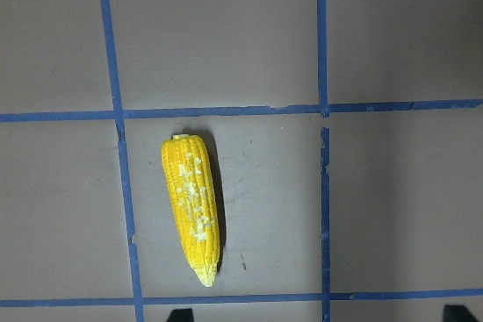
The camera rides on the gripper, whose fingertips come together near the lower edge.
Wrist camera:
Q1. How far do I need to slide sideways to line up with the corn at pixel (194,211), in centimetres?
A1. left: 11.3 cm

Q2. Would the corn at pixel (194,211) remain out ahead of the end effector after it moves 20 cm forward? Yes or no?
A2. yes

